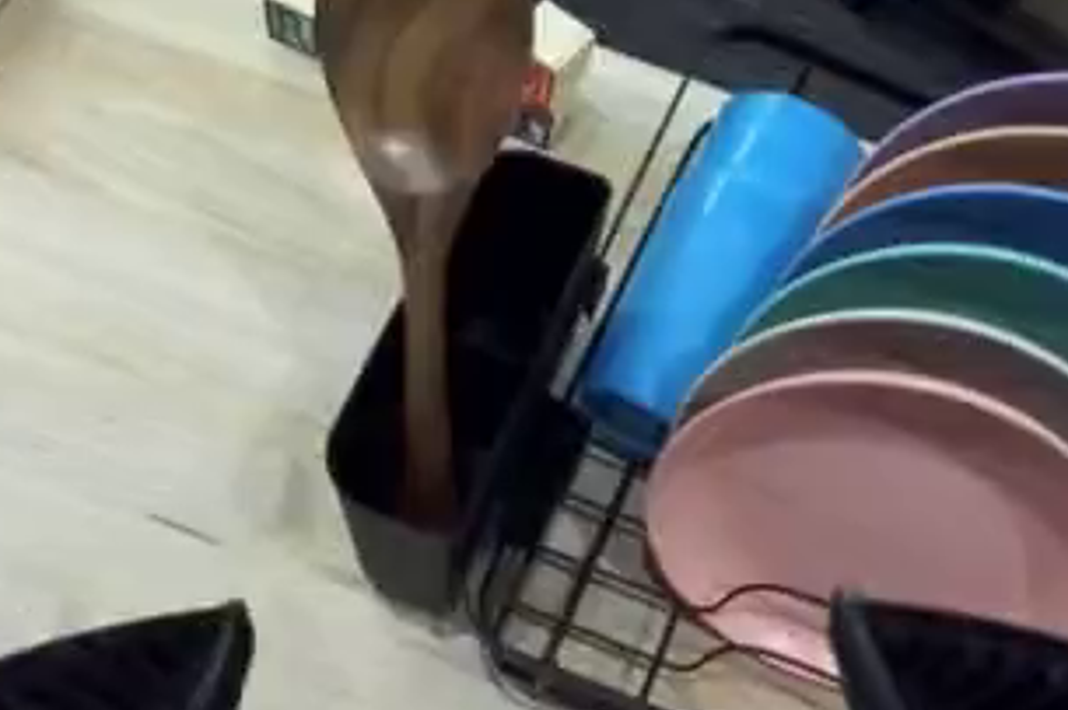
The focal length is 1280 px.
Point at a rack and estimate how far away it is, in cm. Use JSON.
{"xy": [604, 648], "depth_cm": 53.7}
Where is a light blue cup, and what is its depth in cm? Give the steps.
Position in the image: (768, 173)
Endpoints: (596, 430), (814, 104)
Size in pixels = sqrt((814 - 596)^2 + (430 - 104)^2) = 392 px
True size ≈ 16.3 cm
Depth = focal length * true size / size in pixels = 1280 * 16.3 / 392 = 53.2 cm
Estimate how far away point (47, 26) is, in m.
0.617
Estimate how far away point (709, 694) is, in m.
0.536
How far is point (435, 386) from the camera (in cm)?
45.0
